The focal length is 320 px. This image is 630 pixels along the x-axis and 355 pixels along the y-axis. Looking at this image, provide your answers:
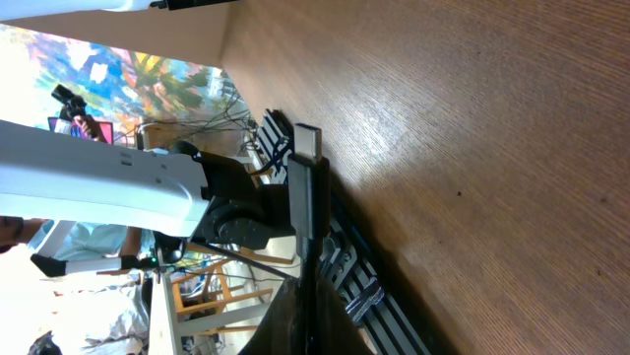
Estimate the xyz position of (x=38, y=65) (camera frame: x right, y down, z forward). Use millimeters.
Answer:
(-1782, -721, 2063)

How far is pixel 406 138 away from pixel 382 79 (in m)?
0.07

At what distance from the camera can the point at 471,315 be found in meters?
0.25

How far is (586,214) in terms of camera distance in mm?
188

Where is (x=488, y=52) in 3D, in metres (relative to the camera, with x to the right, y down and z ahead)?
(0.132, -0.092, 0.236)

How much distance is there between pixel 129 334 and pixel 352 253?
3.33m

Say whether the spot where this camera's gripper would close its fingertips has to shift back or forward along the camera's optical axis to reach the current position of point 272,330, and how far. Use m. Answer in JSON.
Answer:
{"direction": "back", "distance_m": 0.032}

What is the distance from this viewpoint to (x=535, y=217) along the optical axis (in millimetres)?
210

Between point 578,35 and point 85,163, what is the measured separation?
339mm

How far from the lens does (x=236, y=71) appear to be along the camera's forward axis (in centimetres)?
68.9

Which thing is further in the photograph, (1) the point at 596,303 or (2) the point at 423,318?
(2) the point at 423,318

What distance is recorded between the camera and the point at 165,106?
8.405 ft

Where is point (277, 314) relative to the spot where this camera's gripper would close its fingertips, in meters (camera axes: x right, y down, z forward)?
(-0.007, -0.005, -0.025)

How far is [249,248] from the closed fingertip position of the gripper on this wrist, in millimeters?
256

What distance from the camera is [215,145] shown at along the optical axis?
113.23 inches

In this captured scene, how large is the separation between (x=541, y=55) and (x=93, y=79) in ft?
8.90

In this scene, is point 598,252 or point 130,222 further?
point 130,222

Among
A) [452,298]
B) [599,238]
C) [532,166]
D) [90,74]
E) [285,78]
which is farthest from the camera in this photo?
[90,74]

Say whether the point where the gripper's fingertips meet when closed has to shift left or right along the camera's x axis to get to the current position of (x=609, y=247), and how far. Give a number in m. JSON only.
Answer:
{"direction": "right", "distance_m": 0.169}

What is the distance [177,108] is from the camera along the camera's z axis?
102.09 inches

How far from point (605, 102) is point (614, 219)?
6.7cm

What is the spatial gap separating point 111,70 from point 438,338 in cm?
264.0

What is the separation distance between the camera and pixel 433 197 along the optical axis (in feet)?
0.91

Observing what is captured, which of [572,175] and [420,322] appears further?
[420,322]

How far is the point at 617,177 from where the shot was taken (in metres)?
0.18

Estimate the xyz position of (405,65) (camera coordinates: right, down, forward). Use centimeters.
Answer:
(8.8, -10.5, 30.3)

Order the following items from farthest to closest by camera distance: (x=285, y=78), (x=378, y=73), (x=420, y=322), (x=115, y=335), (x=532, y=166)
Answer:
(x=115, y=335), (x=285, y=78), (x=378, y=73), (x=420, y=322), (x=532, y=166)
